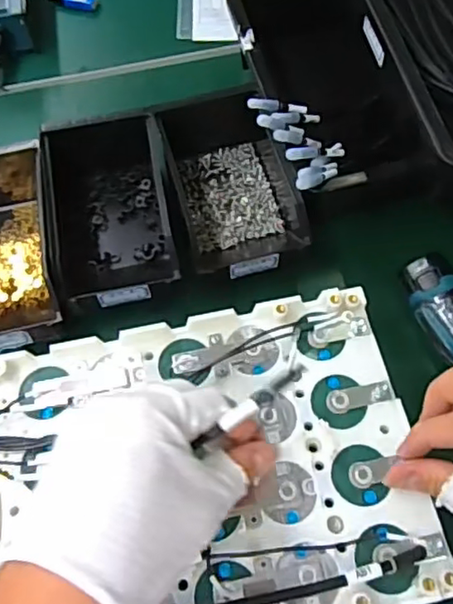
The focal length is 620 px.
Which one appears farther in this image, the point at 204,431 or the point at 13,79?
the point at 13,79

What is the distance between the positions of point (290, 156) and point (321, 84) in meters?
0.19

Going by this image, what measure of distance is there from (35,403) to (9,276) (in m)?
0.23

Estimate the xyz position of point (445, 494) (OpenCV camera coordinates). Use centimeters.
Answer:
(11.2, 9.7, 32.3)

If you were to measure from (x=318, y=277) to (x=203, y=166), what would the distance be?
0.17 meters

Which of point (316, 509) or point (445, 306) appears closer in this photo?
point (316, 509)

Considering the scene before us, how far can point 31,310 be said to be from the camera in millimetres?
557

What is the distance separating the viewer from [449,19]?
0.58 metres

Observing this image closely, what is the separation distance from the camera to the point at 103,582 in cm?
23.6

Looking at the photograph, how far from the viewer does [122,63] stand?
2.284 feet

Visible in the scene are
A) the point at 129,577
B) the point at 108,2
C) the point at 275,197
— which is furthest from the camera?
the point at 108,2

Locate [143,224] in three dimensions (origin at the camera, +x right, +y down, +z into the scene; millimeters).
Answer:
(-80, -76, 593)

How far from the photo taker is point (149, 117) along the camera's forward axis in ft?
1.84

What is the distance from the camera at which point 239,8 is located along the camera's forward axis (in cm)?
62.3

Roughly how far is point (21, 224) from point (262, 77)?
0.27 metres

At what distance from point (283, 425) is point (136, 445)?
0.419 ft

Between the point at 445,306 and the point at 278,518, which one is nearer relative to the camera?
the point at 278,518

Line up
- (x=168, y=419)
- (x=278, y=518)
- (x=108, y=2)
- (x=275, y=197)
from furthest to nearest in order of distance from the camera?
(x=108, y=2), (x=275, y=197), (x=278, y=518), (x=168, y=419)

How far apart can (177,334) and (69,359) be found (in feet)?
0.22

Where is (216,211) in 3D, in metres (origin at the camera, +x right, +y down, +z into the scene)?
(-0.010, -0.089, 0.591)

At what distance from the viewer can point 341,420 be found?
36.3cm

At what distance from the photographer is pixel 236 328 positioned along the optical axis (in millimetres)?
387

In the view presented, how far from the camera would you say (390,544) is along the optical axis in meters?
0.33
